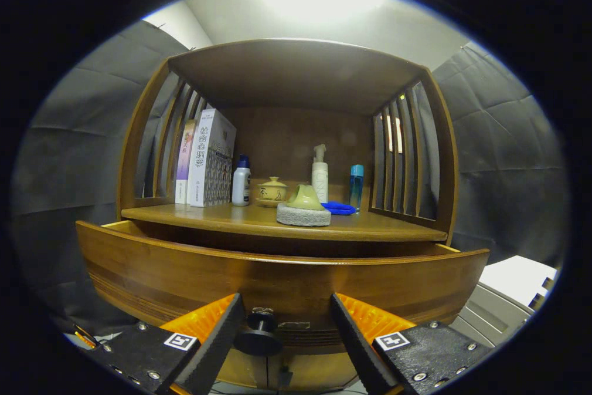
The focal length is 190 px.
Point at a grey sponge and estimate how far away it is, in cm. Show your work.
Location: (291, 216)
Edge pixels: (276, 212), (330, 221)
Apparent size = √((330 - 276)² + (221 - 212)²) = 55 px
Real size ≈ 7.4 cm
Distance = focal length · real size / apparent size = 190 · 7.4 / 55 = 25.6 cm
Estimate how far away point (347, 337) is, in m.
0.090
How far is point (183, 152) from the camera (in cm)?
38.4
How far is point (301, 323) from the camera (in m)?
0.140
